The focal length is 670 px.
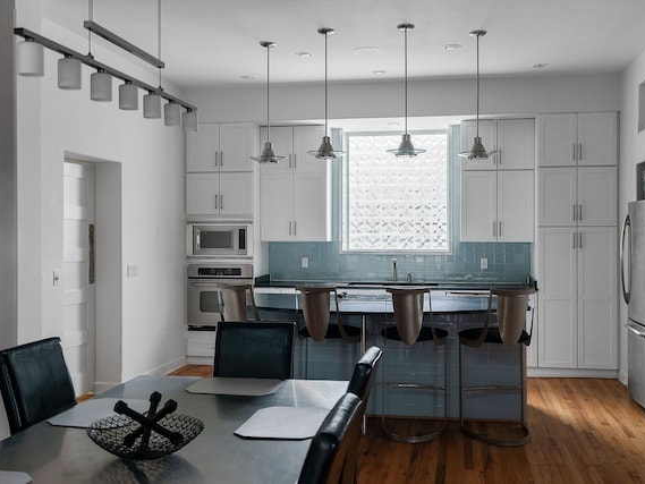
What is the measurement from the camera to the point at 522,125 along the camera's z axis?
21.5 ft

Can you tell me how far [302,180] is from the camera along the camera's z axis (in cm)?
692

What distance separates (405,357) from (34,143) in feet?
9.37

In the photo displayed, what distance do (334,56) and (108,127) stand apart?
1.98 meters

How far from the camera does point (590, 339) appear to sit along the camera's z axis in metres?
6.31

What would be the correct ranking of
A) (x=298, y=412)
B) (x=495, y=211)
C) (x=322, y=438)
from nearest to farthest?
(x=322, y=438), (x=298, y=412), (x=495, y=211)

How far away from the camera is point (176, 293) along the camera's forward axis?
22.2 feet

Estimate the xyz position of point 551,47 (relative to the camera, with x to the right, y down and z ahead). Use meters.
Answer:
(1.86, -1.58, 5.39)

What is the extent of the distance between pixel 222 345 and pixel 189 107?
47.3 inches

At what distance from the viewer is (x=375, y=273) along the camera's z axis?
7.28 m

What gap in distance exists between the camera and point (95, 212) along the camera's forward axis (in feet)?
18.7

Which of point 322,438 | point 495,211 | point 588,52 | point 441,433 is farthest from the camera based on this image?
point 495,211

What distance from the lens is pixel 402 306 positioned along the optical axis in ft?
13.6

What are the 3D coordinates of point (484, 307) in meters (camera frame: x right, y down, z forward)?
(1.07, 0.43, 4.39)

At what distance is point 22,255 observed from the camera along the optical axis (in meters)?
4.05

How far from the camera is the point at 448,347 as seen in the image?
472 centimetres

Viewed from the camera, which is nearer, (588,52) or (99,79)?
(99,79)

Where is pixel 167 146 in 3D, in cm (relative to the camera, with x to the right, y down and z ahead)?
(-153, -94, 657)

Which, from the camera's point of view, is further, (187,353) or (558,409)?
(187,353)

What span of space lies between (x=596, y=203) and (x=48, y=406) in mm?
5290

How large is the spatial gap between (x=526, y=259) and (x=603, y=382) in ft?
4.76

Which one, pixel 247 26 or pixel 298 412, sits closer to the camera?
pixel 298 412

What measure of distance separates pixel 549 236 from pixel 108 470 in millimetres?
5335
